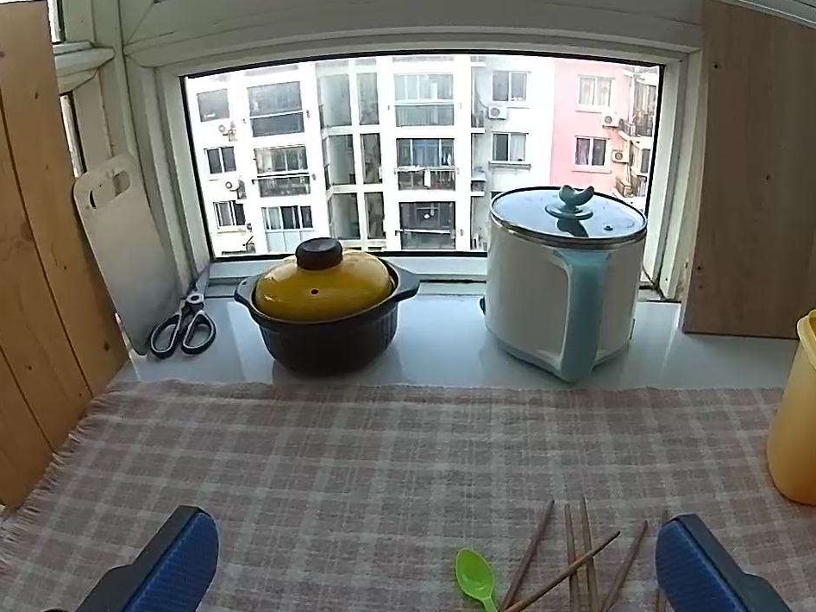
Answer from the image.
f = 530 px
**In top-left-origin pixel coordinates, is the y of the yellow lid @ (322, 284) minus the y of the green plastic spoon @ (470, 568) negative or positive?**
negative

**If the arm must stay on the far side of the green plastic spoon @ (470, 568) from the yellow lid @ (322, 284), which side of the green plastic spoon @ (470, 568) should it be on, left or right?**
right

**Looking from the camera, should the label 'the green plastic spoon @ (470, 568) is on the right of the yellow lid @ (322, 284)' be rejected?**
no

**Would the yellow lid @ (322, 284) need a longer hook than the green plastic spoon @ (470, 568) to pull it in to the camera?**
yes

**Does the green plastic spoon @ (470, 568) miss out on being the more distant of it and the yellow lid @ (322, 284) from the lens?**
yes

